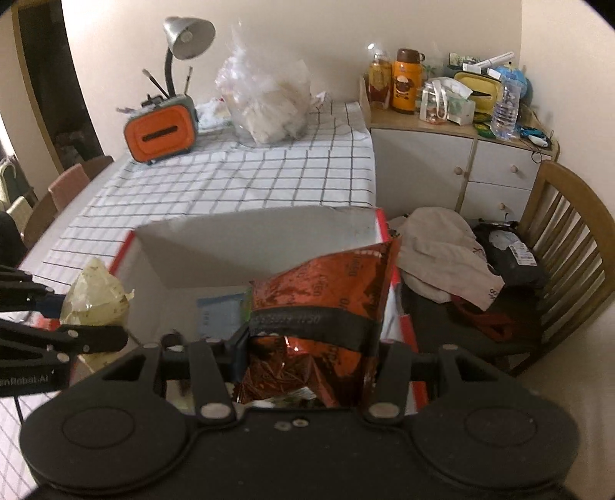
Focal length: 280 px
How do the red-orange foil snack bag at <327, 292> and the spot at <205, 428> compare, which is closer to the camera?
The spot at <205, 428> is nearer the lens.
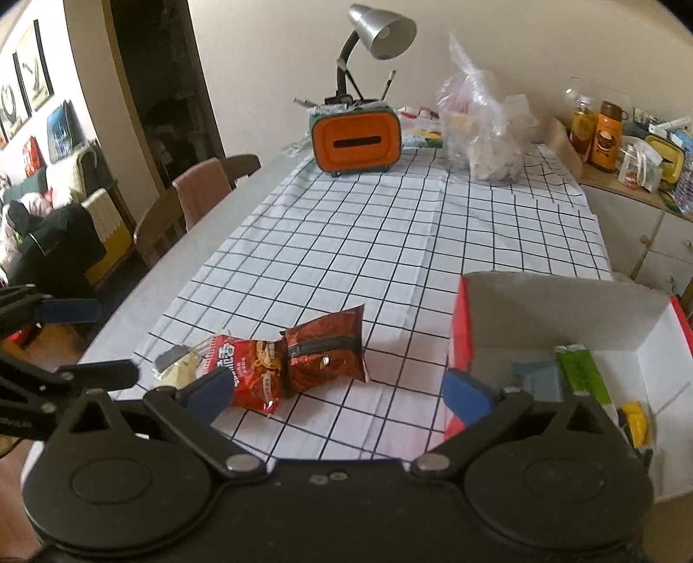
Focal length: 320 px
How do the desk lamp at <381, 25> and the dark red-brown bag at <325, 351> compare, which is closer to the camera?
The dark red-brown bag is nearer the lens.
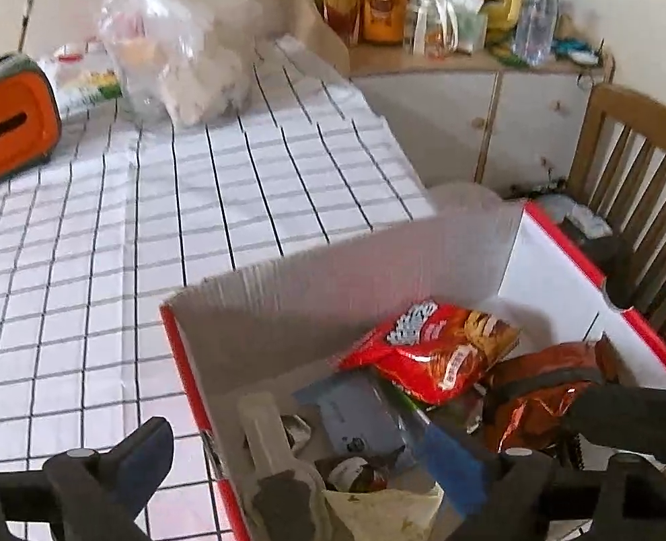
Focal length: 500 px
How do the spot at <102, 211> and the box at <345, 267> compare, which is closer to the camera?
The box at <345, 267> is nearer the lens.
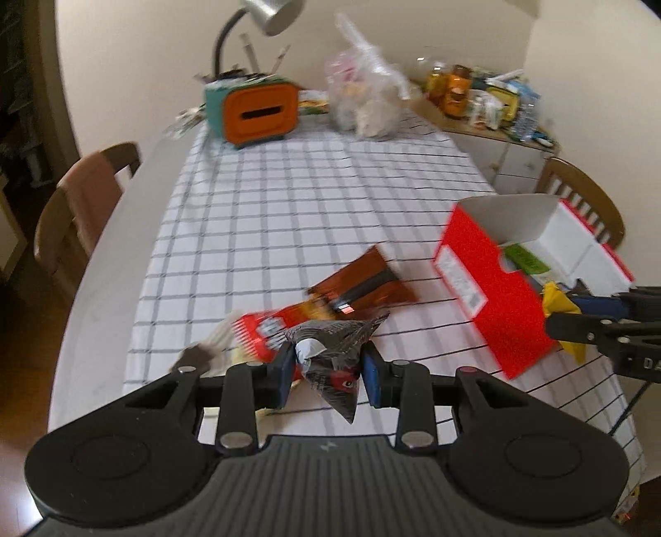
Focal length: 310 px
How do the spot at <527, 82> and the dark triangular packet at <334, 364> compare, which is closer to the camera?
The dark triangular packet at <334, 364> is nearer the lens.
